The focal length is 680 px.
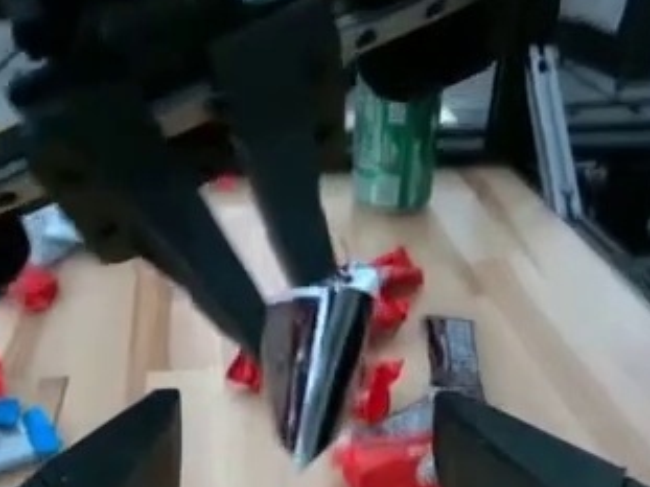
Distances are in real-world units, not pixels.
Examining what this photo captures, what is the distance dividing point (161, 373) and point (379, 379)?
12.2 centimetres

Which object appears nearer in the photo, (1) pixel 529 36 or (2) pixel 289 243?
(2) pixel 289 243

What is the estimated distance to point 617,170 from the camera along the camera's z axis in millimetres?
695

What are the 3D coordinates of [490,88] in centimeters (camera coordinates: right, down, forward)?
(15.4, -14.5, 67.9)

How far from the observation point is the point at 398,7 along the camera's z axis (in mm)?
183

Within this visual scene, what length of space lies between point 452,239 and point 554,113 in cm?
16.6

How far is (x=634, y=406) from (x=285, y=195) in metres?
0.295

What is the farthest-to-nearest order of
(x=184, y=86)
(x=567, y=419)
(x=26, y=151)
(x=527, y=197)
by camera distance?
1. (x=527, y=197)
2. (x=567, y=419)
3. (x=184, y=86)
4. (x=26, y=151)

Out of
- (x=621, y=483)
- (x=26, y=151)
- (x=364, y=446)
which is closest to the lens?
(x=621, y=483)

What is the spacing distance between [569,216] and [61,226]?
1.327ft

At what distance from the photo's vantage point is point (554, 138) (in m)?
0.609

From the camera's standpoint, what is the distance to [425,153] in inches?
21.57

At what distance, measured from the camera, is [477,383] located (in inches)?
14.43

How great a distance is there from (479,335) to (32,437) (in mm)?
263

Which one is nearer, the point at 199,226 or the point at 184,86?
the point at 199,226

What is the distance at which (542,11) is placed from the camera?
2.030 ft

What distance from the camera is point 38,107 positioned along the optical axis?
14.6cm

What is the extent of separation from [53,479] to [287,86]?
105 mm

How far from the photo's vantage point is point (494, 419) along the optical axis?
0.310ft

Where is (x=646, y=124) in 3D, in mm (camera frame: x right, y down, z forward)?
(320, -117, 731)

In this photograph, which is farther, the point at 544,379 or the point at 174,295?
the point at 174,295

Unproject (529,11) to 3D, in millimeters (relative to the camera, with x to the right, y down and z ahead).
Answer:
(172, -196, 618)

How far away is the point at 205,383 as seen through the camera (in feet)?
1.210
